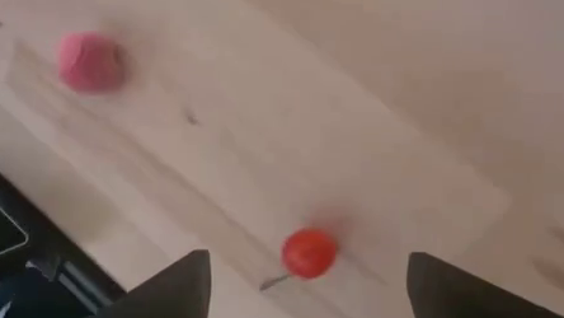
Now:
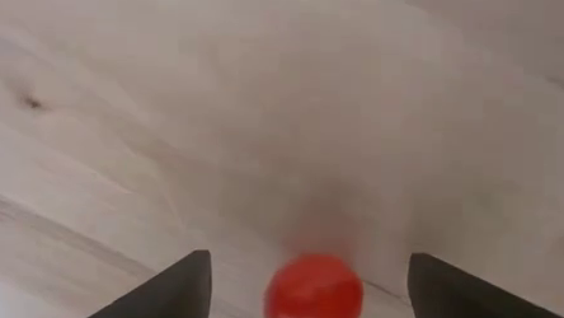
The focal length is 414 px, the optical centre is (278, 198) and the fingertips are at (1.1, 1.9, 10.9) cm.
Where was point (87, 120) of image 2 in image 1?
[214, 133]
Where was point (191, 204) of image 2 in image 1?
[255, 187]
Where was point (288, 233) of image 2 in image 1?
[305, 213]
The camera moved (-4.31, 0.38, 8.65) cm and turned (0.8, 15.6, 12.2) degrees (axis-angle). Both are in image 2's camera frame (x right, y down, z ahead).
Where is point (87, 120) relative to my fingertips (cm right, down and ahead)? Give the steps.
In image 1: (214, 133)
Lens distortion: small
Corrected for the turn = (214, 133) rotated by (-0.8, -15.6, -12.2) degrees = (78, 162)
Shift in y = 162 - 120 = 42 px
Pixels from centre = 162 - 198 = -36 px
Depth = (focal length * move down - pixels from centre * move ahead) / shift = (414 * 0.38 - (-36) * 8.65) / 42 = (157.32 - (-311.4)) / 42 = 468.72 / 42 = 11.2 cm
Right of the camera = (x - centre x) * depth / focal length = (87 - 278) * 11.2 / 414 = -5.2 cm
Down from the camera = (y - centre y) * depth / focal length = (120 - 198) * 11.2 / 414 = -2.1 cm
Offset = (right, down, depth) - fingertips = (-5.2, -2.1, 11.2) - (1.1, 1.9, 10.9) = (-6.3, -4.0, 0.3) cm
Between the fingers? no
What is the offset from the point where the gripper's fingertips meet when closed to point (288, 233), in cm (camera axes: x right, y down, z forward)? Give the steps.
In image 1: (305, 213)
Lens distortion: small
Corrected for the turn = (305, 213) rotated by (-0.8, -15.6, -12.2) degrees = (195, 225)
Shift in x = 195 - 288 = -93 px
Pixels from centre = 195 - 278 = -83 px
Depth = (focal length * move right - pixels from centre * move ahead) / shift = (414 * (-4.31) - (-83) * 8.65) / (-93) = (-1784.34 - (-717.95)) / (-93) = -1066.39 / (-93) = 11.5 cm
Right of the camera = (x - centre x) * depth / focal length = (288 - 278) * 11.5 / 414 = 0.3 cm
Down from the camera = (y - centre y) * depth / focal length = (233 - 198) * 11.5 / 414 = 1.0 cm
Offset = (right, down, depth) - fingertips = (0.3, 1.0, 11.5) - (1.1, 1.9, 10.9) = (-0.8, -0.9, 0.6) cm
Between the fingers? maybe
